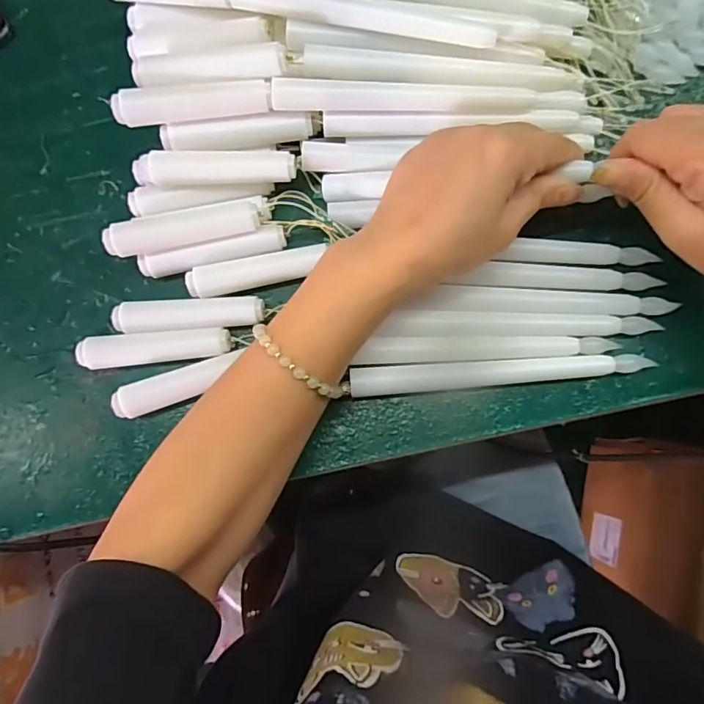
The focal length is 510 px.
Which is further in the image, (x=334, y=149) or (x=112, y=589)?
(x=334, y=149)

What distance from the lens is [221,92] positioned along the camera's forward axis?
0.293 metres

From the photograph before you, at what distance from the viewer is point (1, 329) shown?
1.089 feet

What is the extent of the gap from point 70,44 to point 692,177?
39.4 centimetres

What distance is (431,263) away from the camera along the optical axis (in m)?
0.251

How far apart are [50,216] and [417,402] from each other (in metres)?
0.268

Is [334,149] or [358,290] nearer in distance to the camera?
[358,290]

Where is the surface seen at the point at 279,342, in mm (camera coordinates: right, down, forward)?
(-36, -5, 252)

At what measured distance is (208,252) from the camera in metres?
0.312

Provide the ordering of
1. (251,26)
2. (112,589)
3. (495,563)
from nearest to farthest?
1. (112,589)
2. (251,26)
3. (495,563)

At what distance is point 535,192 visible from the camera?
0.873 feet

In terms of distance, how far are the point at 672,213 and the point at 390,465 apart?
34.4 centimetres

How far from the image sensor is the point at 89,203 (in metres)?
0.338

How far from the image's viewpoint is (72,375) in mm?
324

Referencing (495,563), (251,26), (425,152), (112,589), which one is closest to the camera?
(112,589)

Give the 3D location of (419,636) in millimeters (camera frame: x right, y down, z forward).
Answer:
(42, 180, 325)

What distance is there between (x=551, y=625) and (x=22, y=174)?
1.559 ft

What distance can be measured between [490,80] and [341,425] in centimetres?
21.6

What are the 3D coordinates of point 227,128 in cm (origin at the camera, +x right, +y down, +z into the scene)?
(-7.3, -13.2, 30.3)

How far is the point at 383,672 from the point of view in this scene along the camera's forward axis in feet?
0.876

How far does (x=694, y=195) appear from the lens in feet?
0.806

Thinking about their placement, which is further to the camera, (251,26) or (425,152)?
(251,26)

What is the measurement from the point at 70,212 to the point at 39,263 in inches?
1.55
